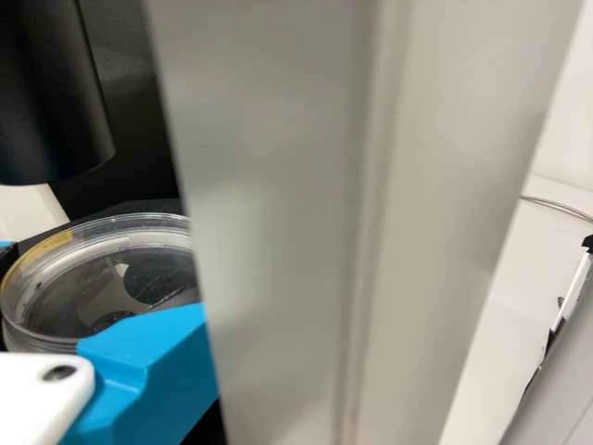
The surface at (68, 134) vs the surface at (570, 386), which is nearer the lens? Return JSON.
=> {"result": "surface at (570, 386)"}
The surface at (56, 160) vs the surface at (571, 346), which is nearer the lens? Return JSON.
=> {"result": "surface at (571, 346)"}
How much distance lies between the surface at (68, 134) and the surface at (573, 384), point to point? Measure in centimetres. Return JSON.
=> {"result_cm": 13.7}
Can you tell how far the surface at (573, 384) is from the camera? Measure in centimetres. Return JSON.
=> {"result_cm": 8.8}
